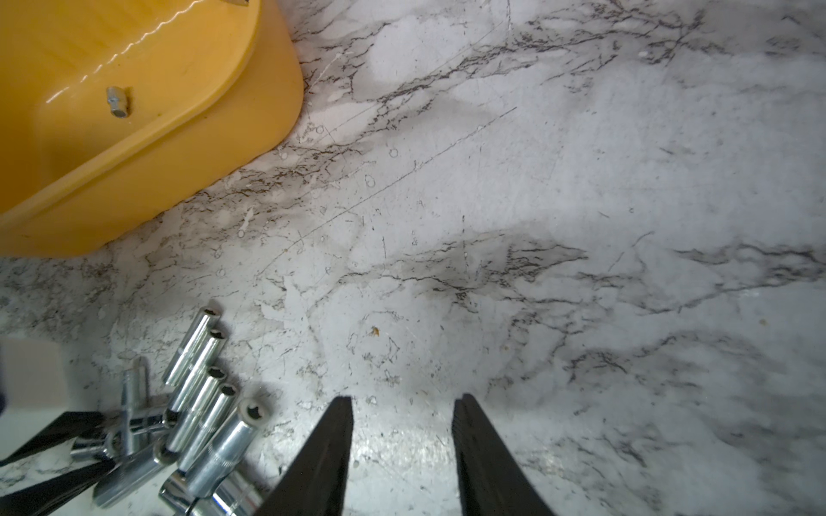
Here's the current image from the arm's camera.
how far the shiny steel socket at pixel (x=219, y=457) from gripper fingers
13.2 cm
